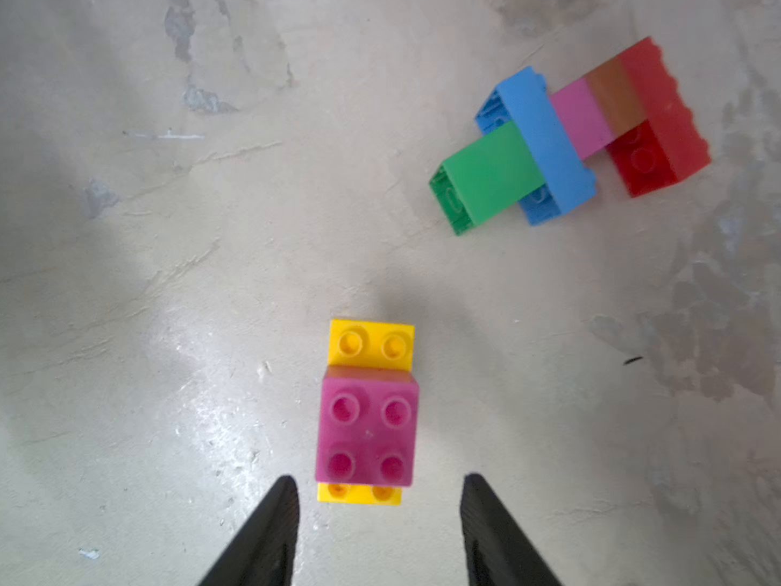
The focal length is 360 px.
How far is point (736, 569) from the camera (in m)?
0.211
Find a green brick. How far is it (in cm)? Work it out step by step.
Position in the image: (491, 173)
Edges: (466, 147), (503, 209)
Size in pixels = √((503 - 466)² + (209 - 147)²) = 72 px
Real size ≈ 3.1 cm
Depth = focal length × real size / size in pixels = 360 × 3.1 / 72 = 15.5 cm
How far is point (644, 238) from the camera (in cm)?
20.7
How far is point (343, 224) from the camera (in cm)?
19.4
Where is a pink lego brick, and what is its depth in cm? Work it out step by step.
Position in the image: (369, 399)
Edges: (320, 423), (416, 430)
Size in pixels = √((416 - 320)² + (430 - 423)²) = 96 px
Real size ≈ 3.4 cm
Depth = focal length × real size / size in pixels = 360 × 3.4 / 96 = 12.8 cm
